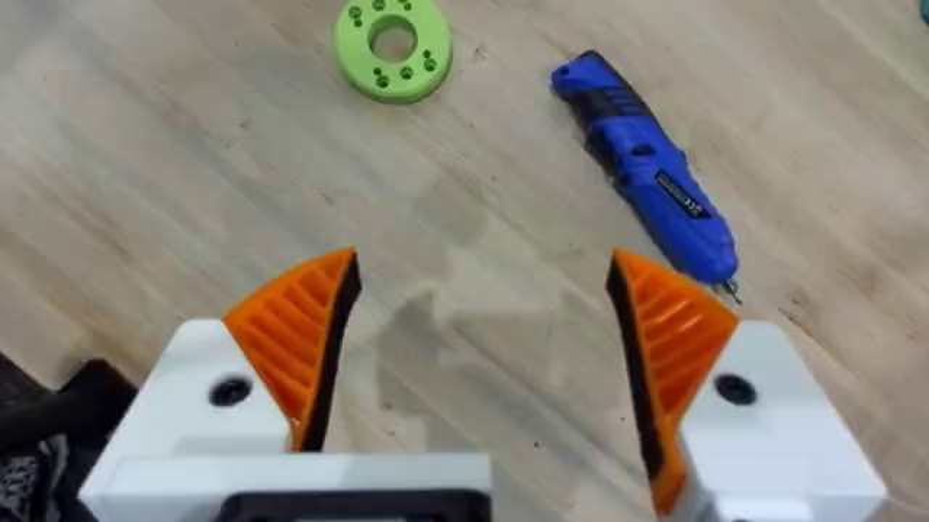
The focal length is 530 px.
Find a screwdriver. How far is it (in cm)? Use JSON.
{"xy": [648, 166], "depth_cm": 38.9}
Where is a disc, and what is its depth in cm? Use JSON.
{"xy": [392, 47], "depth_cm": 42.0}
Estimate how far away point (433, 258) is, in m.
0.414
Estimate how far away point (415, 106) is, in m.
0.421
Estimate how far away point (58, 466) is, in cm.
35.5
